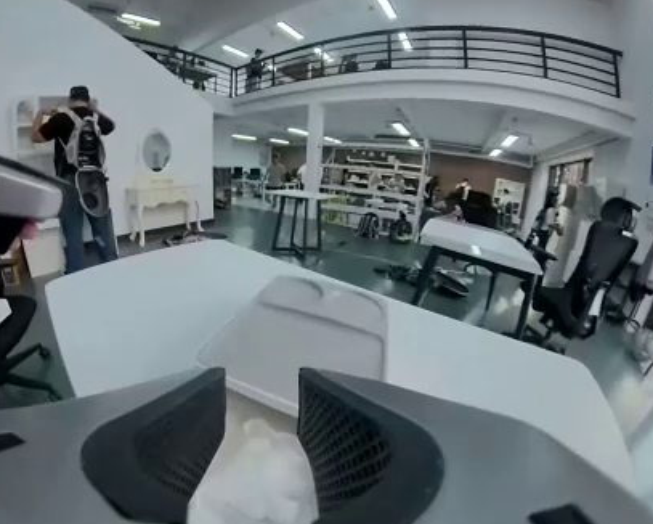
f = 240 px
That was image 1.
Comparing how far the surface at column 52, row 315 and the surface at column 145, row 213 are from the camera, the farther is the surface at column 145, row 213.
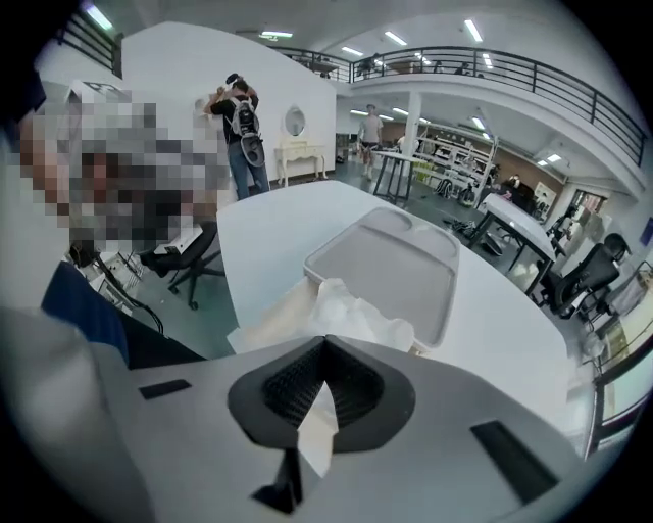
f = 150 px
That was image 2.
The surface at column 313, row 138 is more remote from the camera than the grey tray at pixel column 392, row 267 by 2723 mm.
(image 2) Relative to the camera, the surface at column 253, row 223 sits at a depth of 454 mm.
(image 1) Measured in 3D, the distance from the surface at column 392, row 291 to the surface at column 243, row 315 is 2183 mm.
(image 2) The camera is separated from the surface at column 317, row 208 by 518 mm.
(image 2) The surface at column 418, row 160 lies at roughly 1933 mm from the camera.
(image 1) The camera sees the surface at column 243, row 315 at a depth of 306 mm.
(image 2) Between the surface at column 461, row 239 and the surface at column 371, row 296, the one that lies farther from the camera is the surface at column 461, row 239.
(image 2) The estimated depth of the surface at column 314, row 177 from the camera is 3444 mm.
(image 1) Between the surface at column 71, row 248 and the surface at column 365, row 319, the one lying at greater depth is the surface at column 71, row 248.
